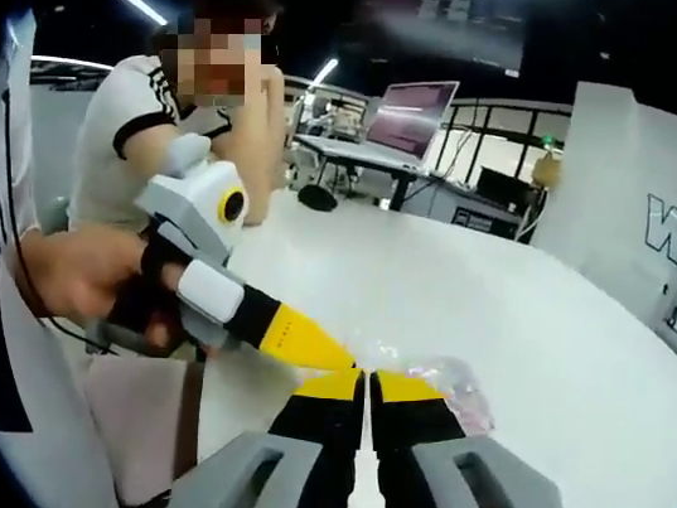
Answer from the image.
Between the bag at pixel column 451, row 391 and the round white table at pixel column 533, row 313, the more distant from the lens is the round white table.
Along the camera's viewing axis, the laptop at pixel column 411, row 117 is 0.633 metres out.
The point at column 576, row 199 is at a depth of 1.794 metres.
The camera sees the point at column 453, row 32 at a depth of 0.449 metres.
The distance between the lens and the point at column 492, row 269 is 0.491 metres.
Out of the point at column 521, row 103 and the point at column 445, row 251, closest to the camera is the point at column 445, row 251.
The range from the camera to the point at column 528, row 222 is 2.234 metres.
